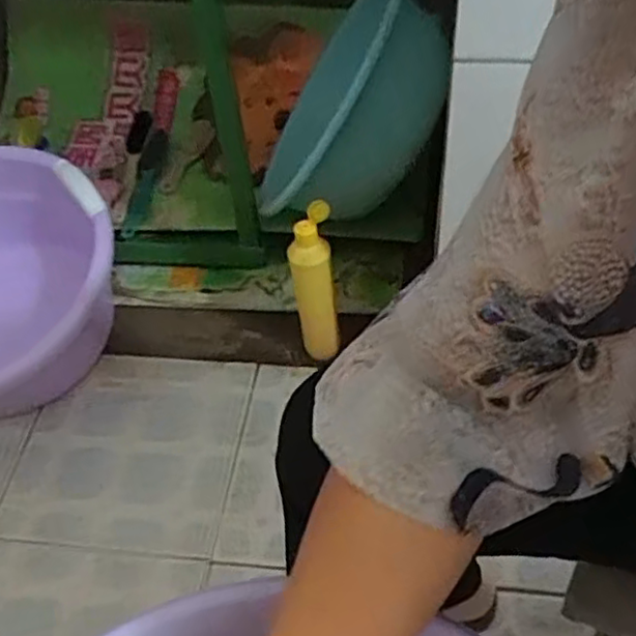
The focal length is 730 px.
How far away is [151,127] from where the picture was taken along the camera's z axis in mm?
1348

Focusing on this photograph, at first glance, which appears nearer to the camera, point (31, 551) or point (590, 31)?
point (590, 31)

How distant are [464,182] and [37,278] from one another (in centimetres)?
79.8

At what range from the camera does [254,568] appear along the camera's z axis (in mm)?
853

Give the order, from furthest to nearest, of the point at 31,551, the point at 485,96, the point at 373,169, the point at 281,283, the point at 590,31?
the point at 281,283, the point at 373,169, the point at 31,551, the point at 485,96, the point at 590,31

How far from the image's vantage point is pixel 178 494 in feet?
2.982

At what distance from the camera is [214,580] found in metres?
0.853

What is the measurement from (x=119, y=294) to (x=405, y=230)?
0.453 m

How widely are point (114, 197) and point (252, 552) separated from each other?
68.2cm

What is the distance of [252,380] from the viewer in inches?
40.41

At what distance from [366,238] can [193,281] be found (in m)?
0.274

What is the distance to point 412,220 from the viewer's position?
111.2 centimetres

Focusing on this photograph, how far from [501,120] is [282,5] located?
1021 millimetres

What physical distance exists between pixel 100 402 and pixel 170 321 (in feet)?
0.555

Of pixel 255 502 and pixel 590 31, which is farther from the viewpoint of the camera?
pixel 255 502

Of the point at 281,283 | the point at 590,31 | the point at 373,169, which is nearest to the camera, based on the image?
the point at 590,31

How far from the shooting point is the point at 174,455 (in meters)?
0.959

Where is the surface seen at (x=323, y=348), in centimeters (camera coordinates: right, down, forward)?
(0.8, 4.4, 102.1)

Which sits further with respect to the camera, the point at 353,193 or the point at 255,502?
the point at 353,193

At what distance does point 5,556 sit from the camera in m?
0.879

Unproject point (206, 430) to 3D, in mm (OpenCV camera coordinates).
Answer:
(-151, 153, 978)

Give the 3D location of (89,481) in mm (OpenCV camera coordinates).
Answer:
(-295, 211, 932)

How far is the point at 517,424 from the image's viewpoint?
0.332 metres
